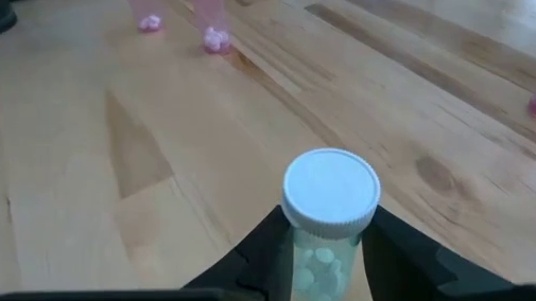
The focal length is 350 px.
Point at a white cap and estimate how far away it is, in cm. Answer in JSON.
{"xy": [331, 184], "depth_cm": 8.9}
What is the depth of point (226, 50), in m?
0.291
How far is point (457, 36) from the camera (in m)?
0.292
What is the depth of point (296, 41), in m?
0.296
